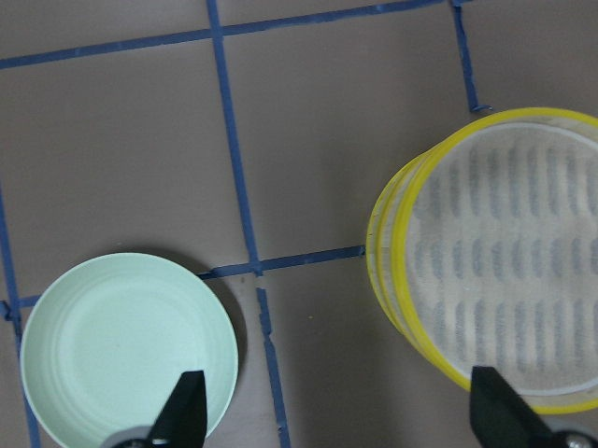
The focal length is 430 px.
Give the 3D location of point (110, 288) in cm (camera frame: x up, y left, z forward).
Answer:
(-6.2, 18.8, 42.6)

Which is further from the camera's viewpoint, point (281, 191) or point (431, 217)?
point (281, 191)

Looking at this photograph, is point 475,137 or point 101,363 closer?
point 475,137

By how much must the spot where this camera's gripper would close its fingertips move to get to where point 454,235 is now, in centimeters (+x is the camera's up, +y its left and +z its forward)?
(4.9, -11.2, 19.3)

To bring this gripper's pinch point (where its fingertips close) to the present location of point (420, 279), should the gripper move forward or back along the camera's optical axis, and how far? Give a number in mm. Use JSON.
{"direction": "forward", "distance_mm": 189}

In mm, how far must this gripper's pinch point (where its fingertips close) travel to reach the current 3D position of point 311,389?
295

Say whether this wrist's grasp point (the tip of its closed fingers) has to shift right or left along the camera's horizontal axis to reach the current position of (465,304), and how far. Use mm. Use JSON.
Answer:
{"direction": "right", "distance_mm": 120}

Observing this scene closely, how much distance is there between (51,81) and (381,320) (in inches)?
16.38

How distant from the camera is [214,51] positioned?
0.45 m

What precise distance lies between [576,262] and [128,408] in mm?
428

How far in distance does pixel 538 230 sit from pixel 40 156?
1.552 ft

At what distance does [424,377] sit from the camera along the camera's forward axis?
436mm

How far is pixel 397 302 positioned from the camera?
1.067ft

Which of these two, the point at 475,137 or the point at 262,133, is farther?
the point at 262,133

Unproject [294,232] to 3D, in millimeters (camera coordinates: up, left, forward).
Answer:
(-7, 7, 439)

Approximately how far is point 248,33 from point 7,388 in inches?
17.19

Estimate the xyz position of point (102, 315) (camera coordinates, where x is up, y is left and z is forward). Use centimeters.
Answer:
(-8.9, 19.8, 43.0)

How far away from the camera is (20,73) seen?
0.44m

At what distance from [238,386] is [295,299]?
104mm

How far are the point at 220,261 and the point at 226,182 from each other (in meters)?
0.08

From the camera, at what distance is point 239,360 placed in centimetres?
43.5

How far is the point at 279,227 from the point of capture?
43.9 cm

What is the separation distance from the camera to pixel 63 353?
0.42 metres

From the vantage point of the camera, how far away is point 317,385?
435mm

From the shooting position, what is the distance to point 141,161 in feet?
1.45
